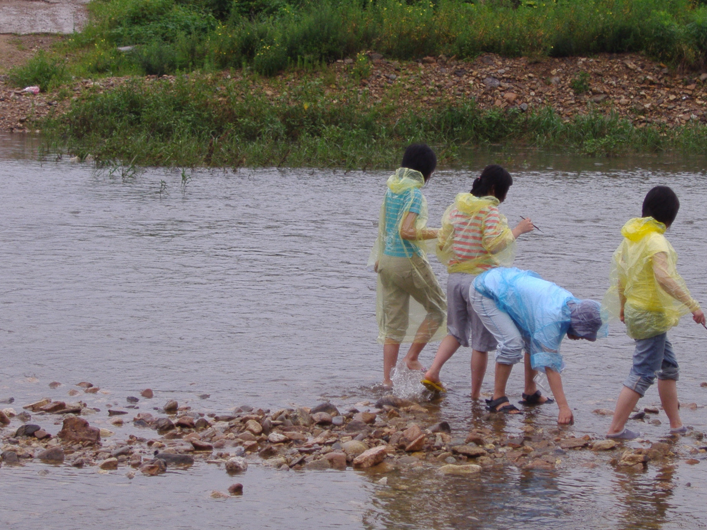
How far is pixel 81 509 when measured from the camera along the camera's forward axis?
8.26 m

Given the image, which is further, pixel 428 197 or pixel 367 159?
pixel 367 159

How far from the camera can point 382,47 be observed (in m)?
43.3

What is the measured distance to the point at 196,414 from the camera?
35.1ft

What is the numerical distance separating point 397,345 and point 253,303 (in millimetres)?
3730

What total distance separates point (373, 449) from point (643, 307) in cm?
172

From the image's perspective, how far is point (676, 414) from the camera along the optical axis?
10632 mm

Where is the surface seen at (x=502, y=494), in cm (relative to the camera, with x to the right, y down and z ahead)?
(67, 103, 879)

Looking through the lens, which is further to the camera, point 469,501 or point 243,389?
point 243,389

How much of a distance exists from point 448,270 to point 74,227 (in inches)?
408

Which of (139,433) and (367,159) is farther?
(367,159)

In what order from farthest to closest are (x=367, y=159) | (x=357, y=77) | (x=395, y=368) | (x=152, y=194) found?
(x=357, y=77) > (x=367, y=159) > (x=152, y=194) > (x=395, y=368)

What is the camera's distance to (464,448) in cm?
976

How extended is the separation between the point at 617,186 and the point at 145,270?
1210cm

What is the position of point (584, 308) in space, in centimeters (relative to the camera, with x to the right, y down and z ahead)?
(126, 24, 1065)

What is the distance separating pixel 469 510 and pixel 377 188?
775 inches

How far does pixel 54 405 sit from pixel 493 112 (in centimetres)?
2854

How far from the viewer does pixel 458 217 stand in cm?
1157

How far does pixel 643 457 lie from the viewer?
9622mm

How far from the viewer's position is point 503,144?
3822 cm

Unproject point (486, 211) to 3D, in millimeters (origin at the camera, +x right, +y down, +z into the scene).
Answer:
(775, -312, 11371)

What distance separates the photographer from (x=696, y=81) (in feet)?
138

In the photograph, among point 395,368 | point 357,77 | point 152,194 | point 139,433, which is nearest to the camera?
point 139,433
